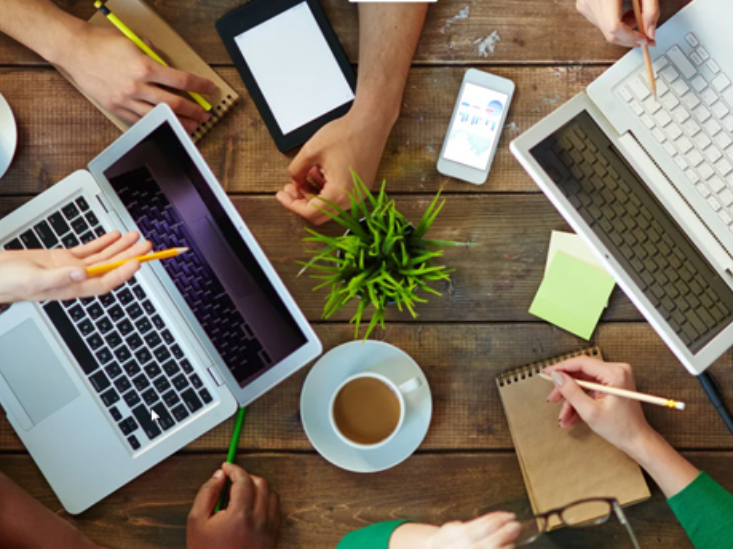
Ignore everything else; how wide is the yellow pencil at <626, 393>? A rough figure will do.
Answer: 7 mm
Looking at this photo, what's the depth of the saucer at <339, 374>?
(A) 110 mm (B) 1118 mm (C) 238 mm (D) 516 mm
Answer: B
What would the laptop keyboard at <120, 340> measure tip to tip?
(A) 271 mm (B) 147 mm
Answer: A
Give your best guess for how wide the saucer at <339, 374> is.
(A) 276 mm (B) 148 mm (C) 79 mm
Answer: B
